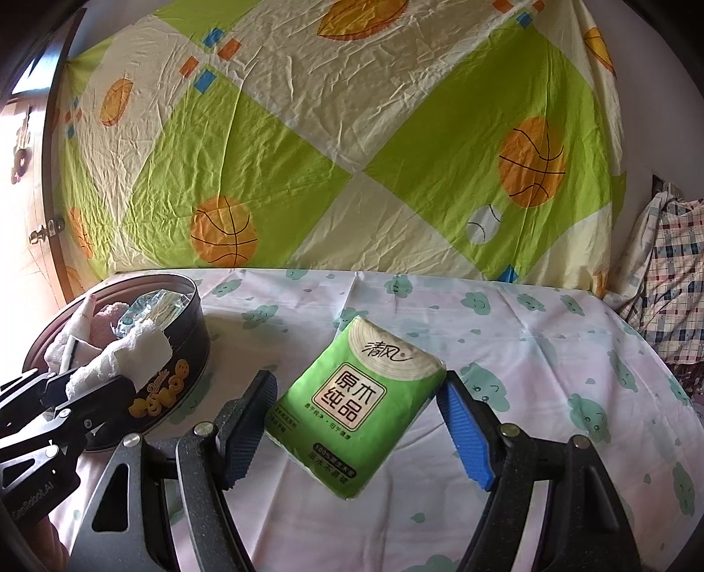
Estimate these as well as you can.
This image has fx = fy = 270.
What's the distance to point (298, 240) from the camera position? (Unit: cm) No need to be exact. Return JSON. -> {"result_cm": 45}
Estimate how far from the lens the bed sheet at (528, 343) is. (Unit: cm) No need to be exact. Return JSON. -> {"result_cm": 27}
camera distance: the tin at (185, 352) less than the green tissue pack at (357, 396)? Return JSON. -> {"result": false}
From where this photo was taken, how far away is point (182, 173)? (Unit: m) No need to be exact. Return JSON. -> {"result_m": 0.38}
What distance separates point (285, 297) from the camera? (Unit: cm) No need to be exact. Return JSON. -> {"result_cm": 39}
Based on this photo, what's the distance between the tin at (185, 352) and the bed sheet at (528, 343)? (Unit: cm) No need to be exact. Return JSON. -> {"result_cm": 37}
